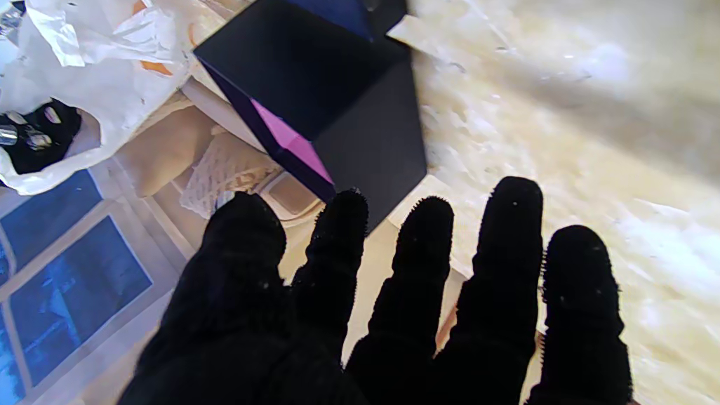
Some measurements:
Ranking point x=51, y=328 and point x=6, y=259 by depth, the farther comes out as point x=6, y=259.
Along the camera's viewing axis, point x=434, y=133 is 262 mm out.
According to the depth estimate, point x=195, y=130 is 834 mm from the camera.
